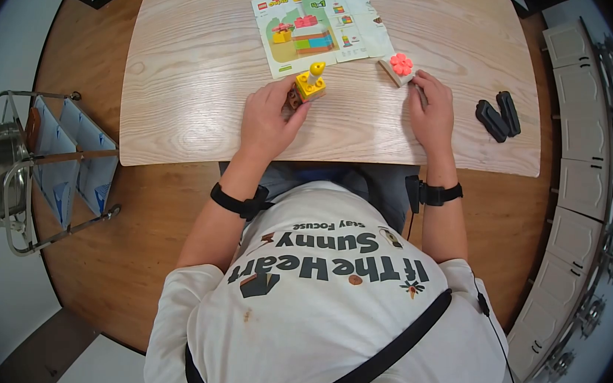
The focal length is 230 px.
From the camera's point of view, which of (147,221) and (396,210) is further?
(147,221)

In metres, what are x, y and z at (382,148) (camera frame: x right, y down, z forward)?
(0.136, -0.077, 0.393)

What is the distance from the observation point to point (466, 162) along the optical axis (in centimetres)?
39.2

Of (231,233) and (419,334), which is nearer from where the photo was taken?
(419,334)

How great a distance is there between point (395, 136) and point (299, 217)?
0.746 ft

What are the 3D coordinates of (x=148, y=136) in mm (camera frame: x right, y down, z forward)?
(-325, -117, 384)

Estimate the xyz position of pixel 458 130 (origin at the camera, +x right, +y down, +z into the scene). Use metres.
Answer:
(0.311, -0.125, 0.382)

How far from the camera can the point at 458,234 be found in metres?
0.338

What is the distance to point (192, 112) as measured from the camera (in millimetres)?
380

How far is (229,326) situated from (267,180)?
0.416 metres

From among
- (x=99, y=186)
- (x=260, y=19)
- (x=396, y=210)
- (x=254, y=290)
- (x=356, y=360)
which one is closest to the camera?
(x=356, y=360)

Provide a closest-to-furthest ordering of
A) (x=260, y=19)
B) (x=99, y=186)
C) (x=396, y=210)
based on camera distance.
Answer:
(x=260, y=19), (x=396, y=210), (x=99, y=186)

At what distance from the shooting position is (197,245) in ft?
1.090

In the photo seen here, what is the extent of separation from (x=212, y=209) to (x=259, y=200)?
0.305 feet

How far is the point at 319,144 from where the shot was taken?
39.0cm

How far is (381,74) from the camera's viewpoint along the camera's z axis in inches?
14.43

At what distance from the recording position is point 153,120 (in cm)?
37.8

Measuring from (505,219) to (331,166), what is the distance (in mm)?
1419

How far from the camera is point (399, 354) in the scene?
0.152 m

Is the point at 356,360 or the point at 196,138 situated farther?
the point at 196,138

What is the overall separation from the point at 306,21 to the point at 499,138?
1.544 ft

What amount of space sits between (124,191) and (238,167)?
4.243 feet

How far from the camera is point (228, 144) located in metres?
0.393
